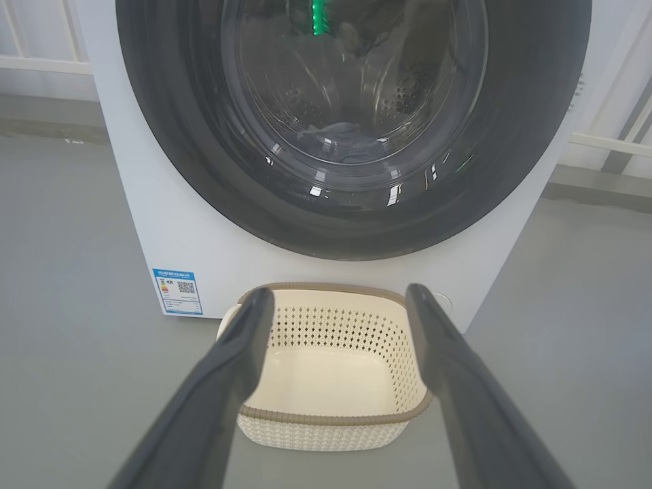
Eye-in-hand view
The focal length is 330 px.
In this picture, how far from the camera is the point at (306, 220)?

approximately 42.1 centimetres

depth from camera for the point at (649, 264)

approximately 89.8 centimetres

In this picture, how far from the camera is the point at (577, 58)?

approximately 29.4 centimetres

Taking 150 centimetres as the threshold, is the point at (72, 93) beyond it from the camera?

no

